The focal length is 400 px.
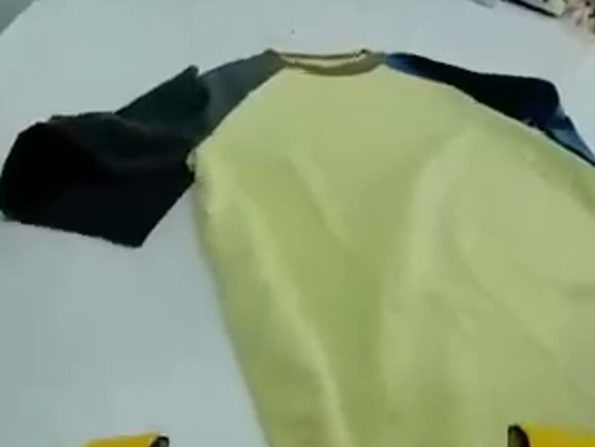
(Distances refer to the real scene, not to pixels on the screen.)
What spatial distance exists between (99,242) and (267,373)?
0.13 m

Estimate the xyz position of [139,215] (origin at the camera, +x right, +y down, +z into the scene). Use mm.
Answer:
(-98, -6, 237)

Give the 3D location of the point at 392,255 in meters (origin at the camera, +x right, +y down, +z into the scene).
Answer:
(0.055, 0.018, 0.228)

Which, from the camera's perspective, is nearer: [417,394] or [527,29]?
[417,394]

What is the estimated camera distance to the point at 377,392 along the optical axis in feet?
0.55

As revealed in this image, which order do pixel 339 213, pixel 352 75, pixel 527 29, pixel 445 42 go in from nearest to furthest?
pixel 339 213
pixel 352 75
pixel 445 42
pixel 527 29

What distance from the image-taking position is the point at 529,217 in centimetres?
27.0

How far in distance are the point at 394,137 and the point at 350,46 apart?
0.772ft

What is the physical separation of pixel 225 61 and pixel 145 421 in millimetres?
378

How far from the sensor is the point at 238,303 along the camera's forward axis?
19.9cm

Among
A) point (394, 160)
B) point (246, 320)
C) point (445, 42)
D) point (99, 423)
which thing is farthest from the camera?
point (445, 42)

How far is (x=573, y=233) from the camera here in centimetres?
26.4

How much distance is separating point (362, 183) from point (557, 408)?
7.44 inches

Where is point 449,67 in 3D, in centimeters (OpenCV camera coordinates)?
(17.4, -18.7, 42.6)

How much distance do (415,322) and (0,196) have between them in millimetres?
279

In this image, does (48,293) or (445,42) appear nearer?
(48,293)

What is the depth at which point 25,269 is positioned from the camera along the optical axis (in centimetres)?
20.4

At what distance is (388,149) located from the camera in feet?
1.02

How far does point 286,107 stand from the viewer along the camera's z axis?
34.4 centimetres

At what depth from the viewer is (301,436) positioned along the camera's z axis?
5.97 inches

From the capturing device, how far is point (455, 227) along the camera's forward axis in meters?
0.25

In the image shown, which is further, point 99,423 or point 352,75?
point 352,75

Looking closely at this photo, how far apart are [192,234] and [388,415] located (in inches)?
5.81
